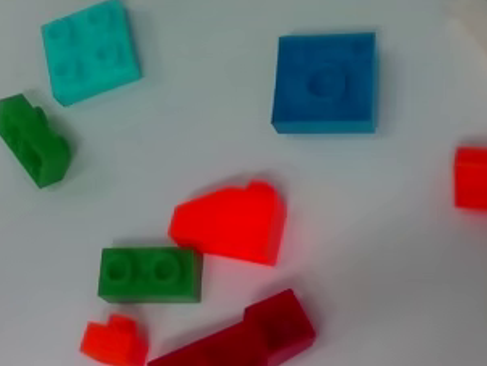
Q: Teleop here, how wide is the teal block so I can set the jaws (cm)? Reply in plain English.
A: I'd put it at 3.3 cm.
